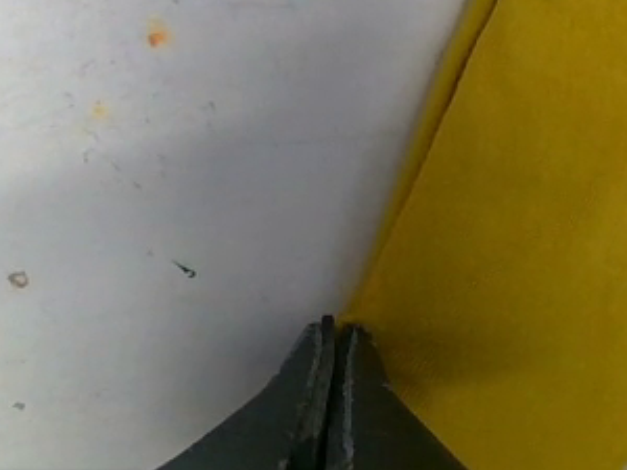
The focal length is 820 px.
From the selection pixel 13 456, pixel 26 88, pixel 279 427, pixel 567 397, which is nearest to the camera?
pixel 279 427

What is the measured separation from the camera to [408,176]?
0.15 m

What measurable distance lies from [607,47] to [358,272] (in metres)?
0.06

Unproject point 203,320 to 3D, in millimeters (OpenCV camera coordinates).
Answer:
(-19, 15, 144)

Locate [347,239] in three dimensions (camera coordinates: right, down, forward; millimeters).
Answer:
(6, 1, 147)

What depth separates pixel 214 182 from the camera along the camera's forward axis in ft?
0.44

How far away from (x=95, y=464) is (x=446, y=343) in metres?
0.07

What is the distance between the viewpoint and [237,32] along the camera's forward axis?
12.7 cm

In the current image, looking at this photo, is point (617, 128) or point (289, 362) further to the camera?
point (617, 128)

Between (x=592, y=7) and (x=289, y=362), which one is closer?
(x=289, y=362)

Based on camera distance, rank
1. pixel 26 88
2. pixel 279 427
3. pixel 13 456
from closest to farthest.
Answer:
1. pixel 279 427
2. pixel 26 88
3. pixel 13 456

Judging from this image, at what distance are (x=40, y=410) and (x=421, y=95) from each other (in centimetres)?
8.4

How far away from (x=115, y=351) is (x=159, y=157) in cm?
3.5

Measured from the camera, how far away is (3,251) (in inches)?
5.06

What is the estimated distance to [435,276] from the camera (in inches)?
6.05

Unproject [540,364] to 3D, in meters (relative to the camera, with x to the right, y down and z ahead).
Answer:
(0.048, 0.027, 0.169)

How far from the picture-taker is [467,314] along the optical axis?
0.16 meters

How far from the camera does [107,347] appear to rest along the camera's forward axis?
14.0 centimetres

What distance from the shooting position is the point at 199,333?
0.474 feet

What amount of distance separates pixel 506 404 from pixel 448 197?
51mm

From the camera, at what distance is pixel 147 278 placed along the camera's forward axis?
137mm

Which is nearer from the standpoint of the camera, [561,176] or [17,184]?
[17,184]
